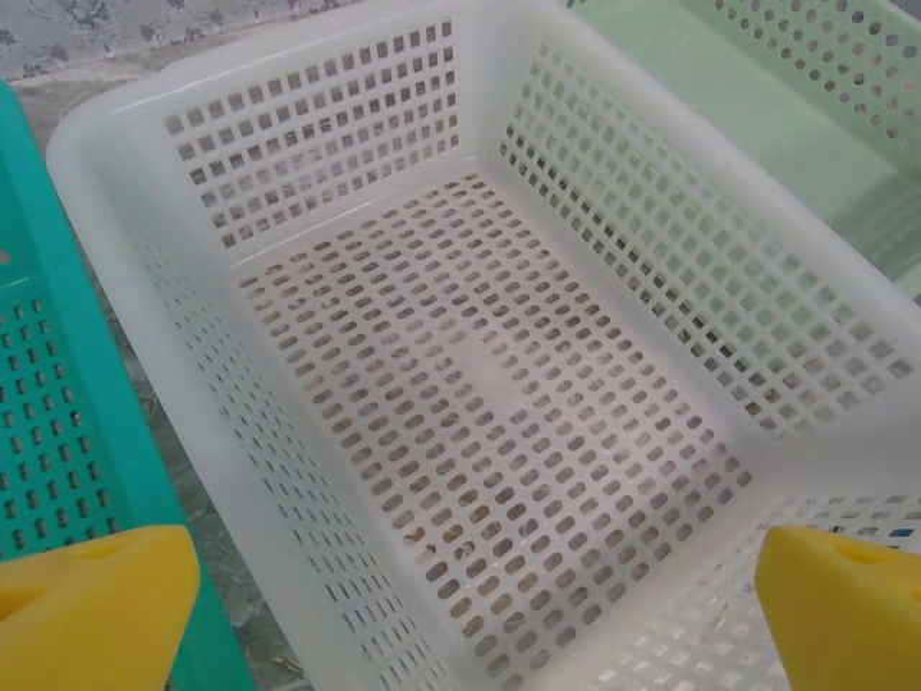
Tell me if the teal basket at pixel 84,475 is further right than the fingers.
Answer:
no
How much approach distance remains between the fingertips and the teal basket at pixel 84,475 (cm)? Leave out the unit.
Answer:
14.1
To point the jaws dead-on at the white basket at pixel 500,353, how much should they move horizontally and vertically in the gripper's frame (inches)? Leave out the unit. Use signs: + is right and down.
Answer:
[0.6, 2.7]
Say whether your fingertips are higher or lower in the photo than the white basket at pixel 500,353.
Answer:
lower
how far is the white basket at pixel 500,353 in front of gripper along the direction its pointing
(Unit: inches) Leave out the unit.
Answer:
8.4
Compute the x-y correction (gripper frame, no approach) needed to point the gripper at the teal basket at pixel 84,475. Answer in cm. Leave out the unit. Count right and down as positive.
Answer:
[-18.4, 9.7]
